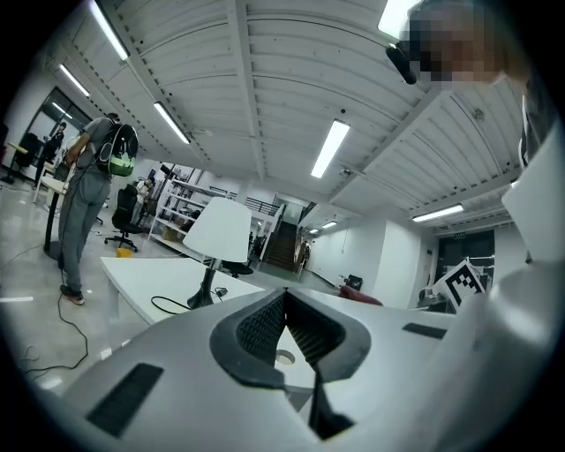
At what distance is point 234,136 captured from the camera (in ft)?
7.583

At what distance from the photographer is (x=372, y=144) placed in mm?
1635

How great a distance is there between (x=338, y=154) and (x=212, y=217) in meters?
2.438

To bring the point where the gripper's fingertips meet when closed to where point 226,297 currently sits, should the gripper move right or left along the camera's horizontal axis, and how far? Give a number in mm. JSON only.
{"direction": "left", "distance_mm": 253}

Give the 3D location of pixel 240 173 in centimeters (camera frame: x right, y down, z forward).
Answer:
(-123.5, -146.2, 369.8)

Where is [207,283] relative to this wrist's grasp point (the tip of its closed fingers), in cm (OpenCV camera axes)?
(-25.9, 15.1, 28.3)

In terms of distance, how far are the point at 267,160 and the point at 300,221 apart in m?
2.613

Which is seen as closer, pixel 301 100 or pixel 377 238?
pixel 301 100

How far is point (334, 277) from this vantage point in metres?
4.152

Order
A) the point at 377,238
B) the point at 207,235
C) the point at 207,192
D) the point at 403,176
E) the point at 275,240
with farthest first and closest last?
the point at 275,240, the point at 207,192, the point at 377,238, the point at 403,176, the point at 207,235

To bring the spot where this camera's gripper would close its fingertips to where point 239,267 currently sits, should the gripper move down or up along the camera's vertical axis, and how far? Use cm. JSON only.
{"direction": "down", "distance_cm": 79.7}

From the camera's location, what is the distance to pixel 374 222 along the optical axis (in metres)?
3.091

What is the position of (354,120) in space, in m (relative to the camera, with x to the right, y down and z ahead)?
(0.967, -1.385, 1.408)

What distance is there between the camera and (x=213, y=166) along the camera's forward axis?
3738 mm

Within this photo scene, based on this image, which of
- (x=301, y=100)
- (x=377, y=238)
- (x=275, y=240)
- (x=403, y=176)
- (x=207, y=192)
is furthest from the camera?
(x=275, y=240)

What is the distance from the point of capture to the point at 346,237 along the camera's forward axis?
168.67 inches

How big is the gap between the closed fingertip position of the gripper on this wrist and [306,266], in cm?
507.1

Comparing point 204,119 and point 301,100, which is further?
point 204,119

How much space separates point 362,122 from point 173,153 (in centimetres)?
537.3

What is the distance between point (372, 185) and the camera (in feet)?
8.202

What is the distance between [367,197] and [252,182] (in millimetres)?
3125

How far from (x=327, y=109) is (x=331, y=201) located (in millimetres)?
2368

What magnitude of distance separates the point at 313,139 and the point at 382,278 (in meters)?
3.123

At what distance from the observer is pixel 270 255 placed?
451.6 cm

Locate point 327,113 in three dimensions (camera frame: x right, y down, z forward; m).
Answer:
(0.607, -1.502, 1.473)

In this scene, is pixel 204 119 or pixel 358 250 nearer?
pixel 204 119

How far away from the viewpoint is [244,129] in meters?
2.207
